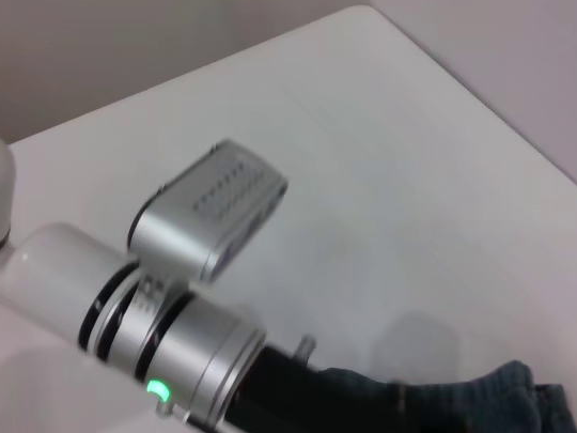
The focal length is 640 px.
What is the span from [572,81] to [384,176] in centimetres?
18.3

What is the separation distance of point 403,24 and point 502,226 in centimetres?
30.4

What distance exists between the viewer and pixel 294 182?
63.6 cm

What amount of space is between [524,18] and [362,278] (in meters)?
0.248

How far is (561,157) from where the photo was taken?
0.562 m

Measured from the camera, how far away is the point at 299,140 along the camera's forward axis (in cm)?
67.5

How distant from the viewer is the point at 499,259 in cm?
52.9

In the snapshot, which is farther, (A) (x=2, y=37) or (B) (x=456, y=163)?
(A) (x=2, y=37)

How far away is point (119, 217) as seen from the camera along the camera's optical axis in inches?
25.61

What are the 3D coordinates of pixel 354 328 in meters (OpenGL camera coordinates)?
(0.052, -0.089, -0.513)

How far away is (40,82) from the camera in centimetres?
106.0

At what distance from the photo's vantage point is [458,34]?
0.635 m

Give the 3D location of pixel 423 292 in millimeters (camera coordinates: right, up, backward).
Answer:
(109, -61, -522)

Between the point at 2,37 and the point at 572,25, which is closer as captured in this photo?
the point at 572,25

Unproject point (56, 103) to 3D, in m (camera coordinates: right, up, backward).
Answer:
(-0.391, 0.191, -1.097)

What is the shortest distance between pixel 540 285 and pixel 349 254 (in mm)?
154

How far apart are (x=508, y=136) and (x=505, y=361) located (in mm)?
239

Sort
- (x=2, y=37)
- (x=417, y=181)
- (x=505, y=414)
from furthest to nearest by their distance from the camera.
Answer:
1. (x=2, y=37)
2. (x=417, y=181)
3. (x=505, y=414)

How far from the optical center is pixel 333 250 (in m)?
0.569

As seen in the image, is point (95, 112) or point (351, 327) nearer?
point (351, 327)

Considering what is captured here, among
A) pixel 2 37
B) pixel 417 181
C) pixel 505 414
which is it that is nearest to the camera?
pixel 505 414

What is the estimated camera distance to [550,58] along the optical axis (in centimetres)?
51.6

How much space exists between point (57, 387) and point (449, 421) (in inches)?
12.25
